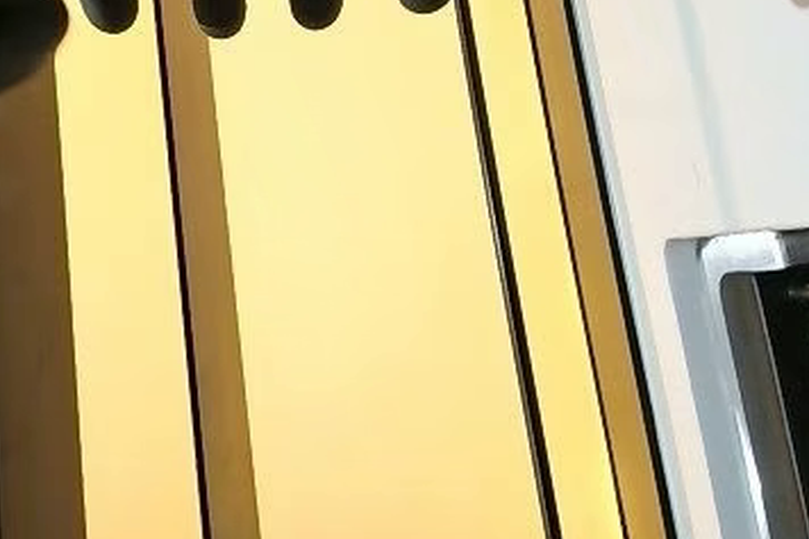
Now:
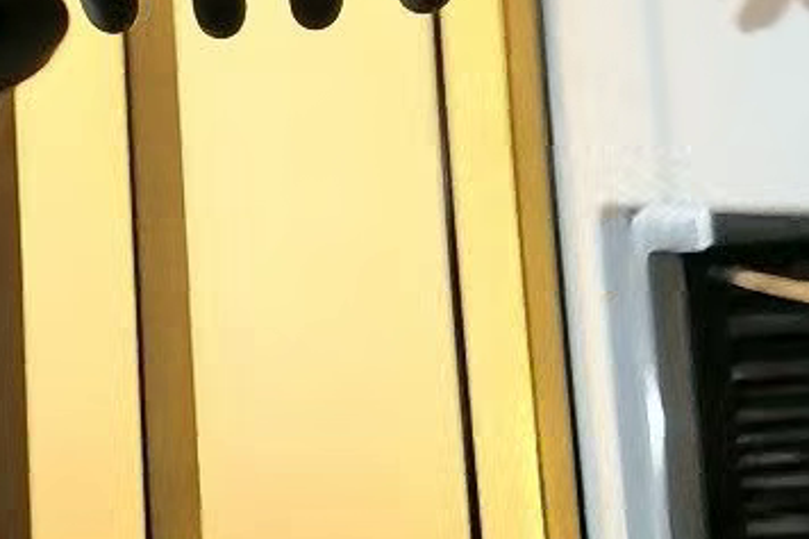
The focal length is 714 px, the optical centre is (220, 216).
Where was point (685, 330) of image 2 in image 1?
[769, 356]
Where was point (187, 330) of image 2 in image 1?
[241, 392]
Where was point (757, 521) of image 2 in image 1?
out of view
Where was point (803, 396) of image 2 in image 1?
out of view
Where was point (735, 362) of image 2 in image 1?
out of view
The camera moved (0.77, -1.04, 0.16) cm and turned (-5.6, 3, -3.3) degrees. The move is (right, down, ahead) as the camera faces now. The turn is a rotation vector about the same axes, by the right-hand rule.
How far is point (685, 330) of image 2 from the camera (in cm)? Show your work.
In image 1: (769, 356)
Lens distortion: small
Corrected for the turn = (769, 356) rotated by (5.6, -3, 3.3) degrees = (697, 309)
Shift in y = 309 - 330 = -21 px
Pixels from centre = 309 - 216 = 93 px
Depth = (focal length × move down - pixels from centre × move ahead) / shift = (714 × (-1.04) - 93 × 0.16) / (-21) = (-742.56 - 14.88) / (-21) = -757.44 / (-21) = 36.1 cm
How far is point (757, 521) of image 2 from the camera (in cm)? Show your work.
In image 1: out of view, so can't triangulate
Depth ≈ 34.6 cm
